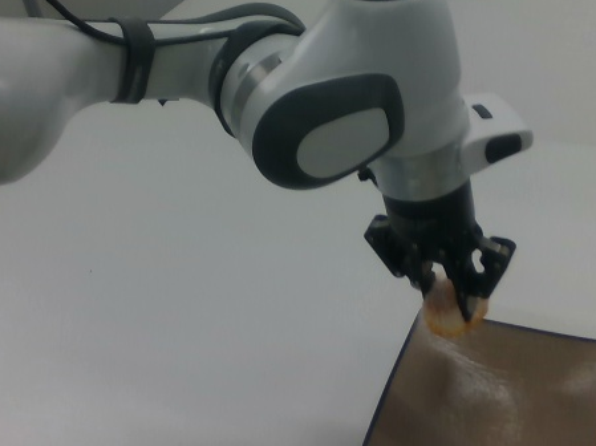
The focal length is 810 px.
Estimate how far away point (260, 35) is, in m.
0.607
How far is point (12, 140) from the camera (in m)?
0.470
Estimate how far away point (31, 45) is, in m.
0.484
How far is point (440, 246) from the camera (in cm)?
69.9
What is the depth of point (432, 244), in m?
0.711
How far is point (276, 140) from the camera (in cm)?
54.9
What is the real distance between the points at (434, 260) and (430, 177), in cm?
13.3
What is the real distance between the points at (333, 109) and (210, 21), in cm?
15.1
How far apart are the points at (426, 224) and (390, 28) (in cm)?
19.1
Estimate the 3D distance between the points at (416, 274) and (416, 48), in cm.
27.2
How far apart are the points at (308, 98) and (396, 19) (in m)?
0.079
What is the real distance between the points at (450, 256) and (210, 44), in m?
0.278
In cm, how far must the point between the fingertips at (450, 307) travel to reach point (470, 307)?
3.1
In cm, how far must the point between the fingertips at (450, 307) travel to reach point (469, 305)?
3.1
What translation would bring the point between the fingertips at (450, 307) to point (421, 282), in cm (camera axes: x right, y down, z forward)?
-3.3, -2.8, -2.4
